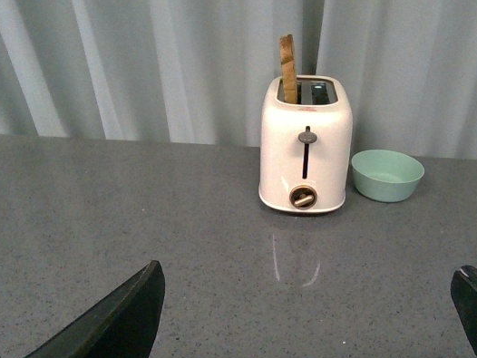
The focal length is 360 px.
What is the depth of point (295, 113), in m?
0.48
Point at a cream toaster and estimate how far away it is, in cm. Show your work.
Pixel: (306, 135)
Endpoints: (262, 141), (349, 147)
Size in the image = sqrt((349 - 262)**2 + (147 - 141)**2) = 87 px
True size ~ 12.2 cm
Depth = focal length * true size / size in the image = 360 * 12.2 / 87 = 50.5 cm
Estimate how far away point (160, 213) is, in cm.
56.6
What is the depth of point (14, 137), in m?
0.83
